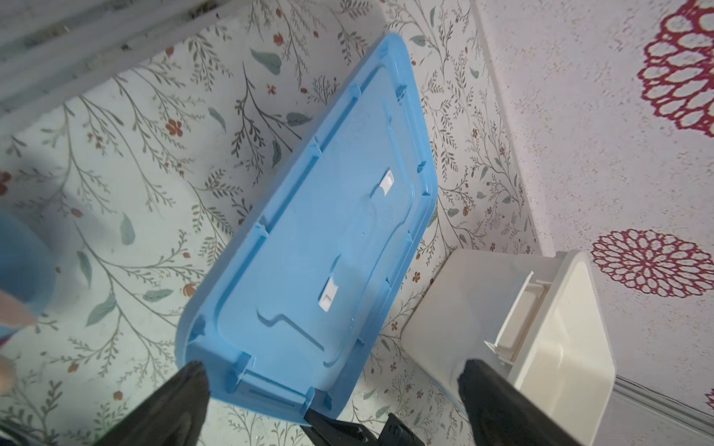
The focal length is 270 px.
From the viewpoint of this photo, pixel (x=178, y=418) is 7.4cm away.
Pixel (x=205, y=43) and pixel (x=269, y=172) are 12.2cm apart.
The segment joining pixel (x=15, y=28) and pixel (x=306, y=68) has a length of 24.5cm.
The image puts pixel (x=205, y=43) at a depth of 24.1cm.
